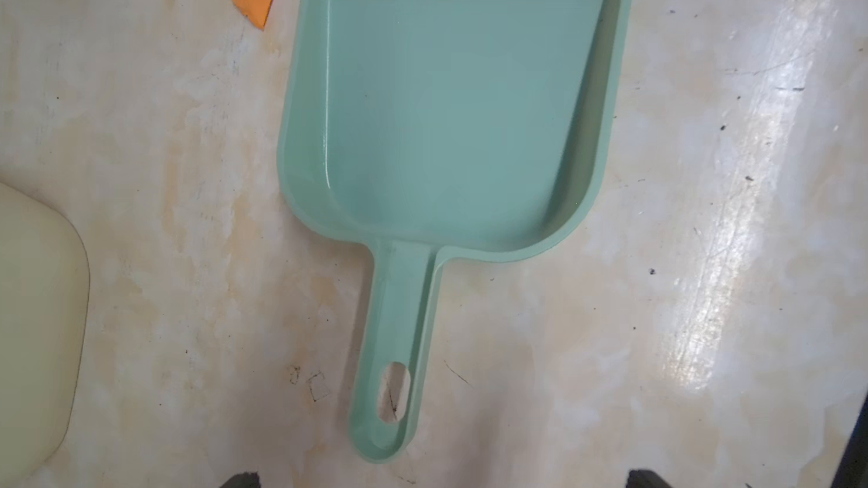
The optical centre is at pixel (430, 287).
### What is the position of the teal plastic dustpan expressed in the camera frame? Axes: x right, y down, z forward. Answer in inches.
0.2, -3.0, 7.2

### Roughly where is the dustpan handle relative to the camera, in inches? Use x right, y down, z forward for the axes and give x, y, z.
-0.5, -0.1, 6.5

